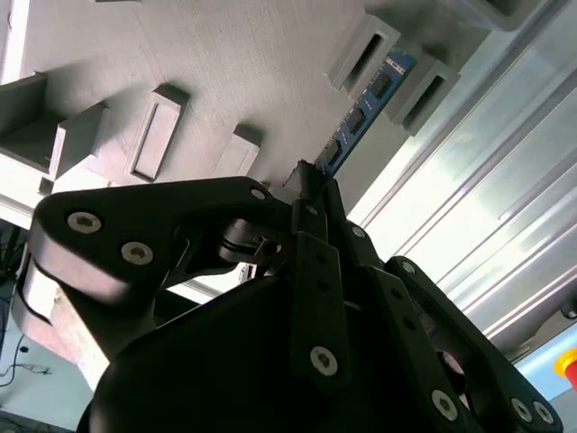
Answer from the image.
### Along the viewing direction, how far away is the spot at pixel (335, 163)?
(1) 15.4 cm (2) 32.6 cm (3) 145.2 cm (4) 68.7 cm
1

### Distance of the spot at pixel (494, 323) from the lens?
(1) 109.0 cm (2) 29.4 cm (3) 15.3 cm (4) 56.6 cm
2

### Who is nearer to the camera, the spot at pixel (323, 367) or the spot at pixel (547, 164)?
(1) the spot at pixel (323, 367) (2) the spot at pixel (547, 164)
1

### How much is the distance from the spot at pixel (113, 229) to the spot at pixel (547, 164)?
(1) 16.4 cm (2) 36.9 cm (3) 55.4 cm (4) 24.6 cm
4

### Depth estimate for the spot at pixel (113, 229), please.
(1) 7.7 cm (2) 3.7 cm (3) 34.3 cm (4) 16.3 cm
1

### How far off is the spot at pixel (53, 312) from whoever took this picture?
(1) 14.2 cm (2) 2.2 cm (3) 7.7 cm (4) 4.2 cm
3

